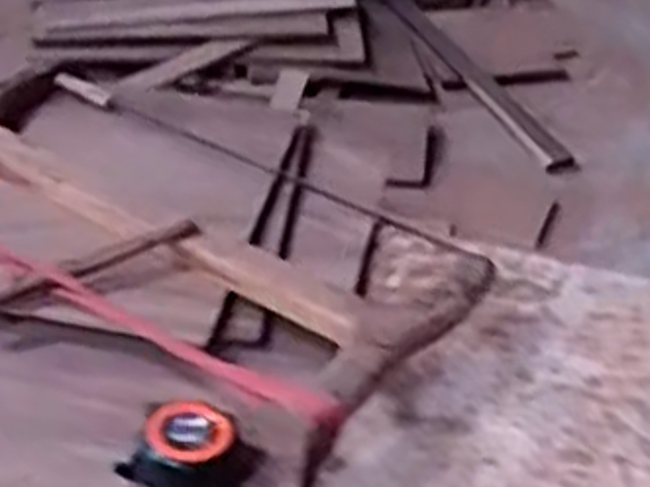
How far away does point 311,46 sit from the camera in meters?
2.37

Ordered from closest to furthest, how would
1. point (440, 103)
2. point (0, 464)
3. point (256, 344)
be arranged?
1. point (0, 464)
2. point (256, 344)
3. point (440, 103)

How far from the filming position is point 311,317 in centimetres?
84.3

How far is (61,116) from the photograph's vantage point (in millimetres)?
1026

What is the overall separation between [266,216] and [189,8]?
1.49 m

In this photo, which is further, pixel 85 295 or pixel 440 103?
pixel 440 103

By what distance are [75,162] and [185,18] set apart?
138.3cm

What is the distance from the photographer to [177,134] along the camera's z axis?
3.568ft

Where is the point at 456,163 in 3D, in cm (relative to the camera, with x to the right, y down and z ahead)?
(22.9, -13.9, 228.1)

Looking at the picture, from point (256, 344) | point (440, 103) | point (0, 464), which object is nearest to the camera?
point (0, 464)

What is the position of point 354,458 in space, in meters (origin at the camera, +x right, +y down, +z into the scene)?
(0.019, 0.139, 0.827)

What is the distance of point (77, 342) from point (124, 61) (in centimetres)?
146.9

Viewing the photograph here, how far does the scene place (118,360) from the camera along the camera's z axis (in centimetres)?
88.0

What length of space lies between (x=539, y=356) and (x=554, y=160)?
1.48 metres

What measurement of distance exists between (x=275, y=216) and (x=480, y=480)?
26.3 centimetres

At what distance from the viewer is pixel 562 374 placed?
0.89 m

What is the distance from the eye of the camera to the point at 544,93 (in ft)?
8.19

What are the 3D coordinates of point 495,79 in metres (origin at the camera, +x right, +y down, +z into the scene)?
(0.324, -0.312, 2.490)

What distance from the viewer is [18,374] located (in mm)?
875

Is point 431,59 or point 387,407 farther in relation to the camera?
point 431,59

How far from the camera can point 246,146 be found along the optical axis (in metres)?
1.10

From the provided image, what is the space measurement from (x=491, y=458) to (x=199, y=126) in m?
0.41
